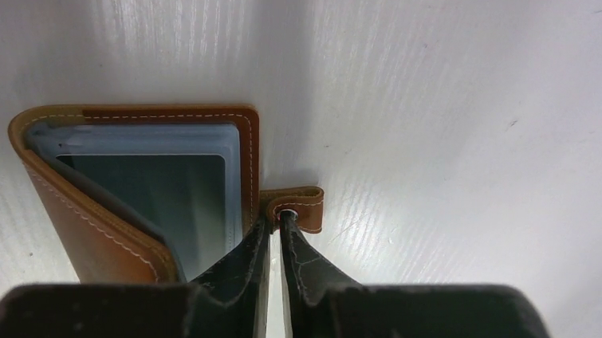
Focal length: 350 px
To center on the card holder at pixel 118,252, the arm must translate left.
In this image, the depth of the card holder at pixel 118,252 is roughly 9.6 centimetres.
